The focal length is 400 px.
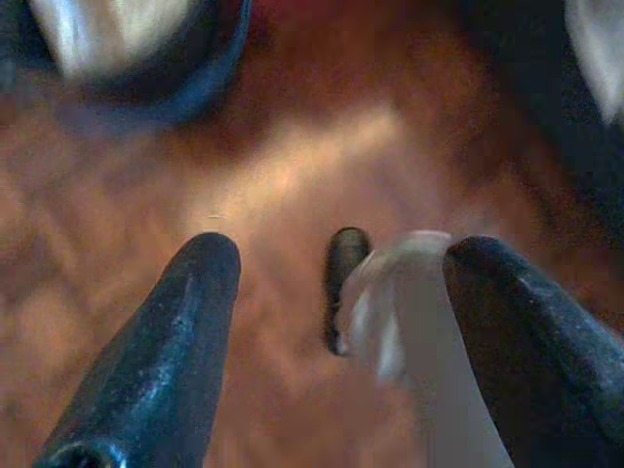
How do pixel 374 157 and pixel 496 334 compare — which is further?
pixel 374 157

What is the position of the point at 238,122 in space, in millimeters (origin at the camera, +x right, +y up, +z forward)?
(-109, 167, 597)

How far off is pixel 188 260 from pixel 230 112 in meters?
0.55

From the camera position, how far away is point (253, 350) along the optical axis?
1.972 feet

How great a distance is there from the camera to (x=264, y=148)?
23.73 inches

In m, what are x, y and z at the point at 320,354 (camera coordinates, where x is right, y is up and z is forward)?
(0.015, -0.186, 0.596)

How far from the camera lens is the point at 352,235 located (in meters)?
0.59

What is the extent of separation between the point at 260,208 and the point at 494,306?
0.54 meters

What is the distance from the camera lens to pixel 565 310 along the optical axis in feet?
0.22

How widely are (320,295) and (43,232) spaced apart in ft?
1.45

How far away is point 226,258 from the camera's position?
3.51 inches

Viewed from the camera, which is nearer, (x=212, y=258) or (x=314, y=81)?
(x=212, y=258)

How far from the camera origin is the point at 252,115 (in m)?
0.60

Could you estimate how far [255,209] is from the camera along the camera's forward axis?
0.60m

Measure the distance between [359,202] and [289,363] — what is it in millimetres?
269

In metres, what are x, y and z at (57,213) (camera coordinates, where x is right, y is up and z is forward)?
(-0.393, 0.030, 0.609)

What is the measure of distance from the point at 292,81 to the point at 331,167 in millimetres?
144

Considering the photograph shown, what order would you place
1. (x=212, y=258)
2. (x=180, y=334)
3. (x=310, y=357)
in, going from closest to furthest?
(x=180, y=334), (x=212, y=258), (x=310, y=357)

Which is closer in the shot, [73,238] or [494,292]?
[494,292]

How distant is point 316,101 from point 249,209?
19.5 cm

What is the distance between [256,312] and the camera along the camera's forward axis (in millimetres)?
601

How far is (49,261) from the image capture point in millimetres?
610

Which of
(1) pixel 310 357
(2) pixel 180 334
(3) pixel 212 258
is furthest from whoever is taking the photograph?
(1) pixel 310 357
